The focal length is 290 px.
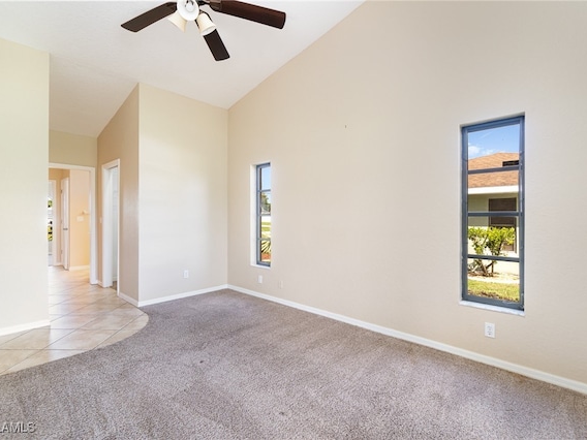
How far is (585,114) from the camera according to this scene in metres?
2.19

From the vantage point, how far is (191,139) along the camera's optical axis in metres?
4.87

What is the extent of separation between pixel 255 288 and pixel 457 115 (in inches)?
146

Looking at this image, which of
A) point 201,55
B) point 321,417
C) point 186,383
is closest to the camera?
point 321,417

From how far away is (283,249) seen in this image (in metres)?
4.44

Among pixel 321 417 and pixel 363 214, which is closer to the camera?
pixel 321 417

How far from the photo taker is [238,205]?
5199mm

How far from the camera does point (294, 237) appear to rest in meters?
4.29

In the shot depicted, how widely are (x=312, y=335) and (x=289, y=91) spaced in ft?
11.1

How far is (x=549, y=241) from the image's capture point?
2.33 m

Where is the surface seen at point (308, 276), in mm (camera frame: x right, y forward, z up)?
(212, 4101, -795)

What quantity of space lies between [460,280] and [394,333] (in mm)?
928

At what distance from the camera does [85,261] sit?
7.49 m

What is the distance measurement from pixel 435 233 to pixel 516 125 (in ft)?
3.85

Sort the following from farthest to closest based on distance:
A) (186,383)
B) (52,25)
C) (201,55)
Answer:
1. (201,55)
2. (52,25)
3. (186,383)

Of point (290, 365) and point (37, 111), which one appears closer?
point (290, 365)

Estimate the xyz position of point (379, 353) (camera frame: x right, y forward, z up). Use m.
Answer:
(0.84, 2.81, -1.30)

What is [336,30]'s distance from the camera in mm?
3717

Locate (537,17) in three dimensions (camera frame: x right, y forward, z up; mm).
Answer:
(1991, 2362, 1653)

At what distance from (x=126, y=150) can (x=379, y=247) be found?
410 centimetres

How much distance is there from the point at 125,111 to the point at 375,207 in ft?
13.6

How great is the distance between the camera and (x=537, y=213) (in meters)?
2.38
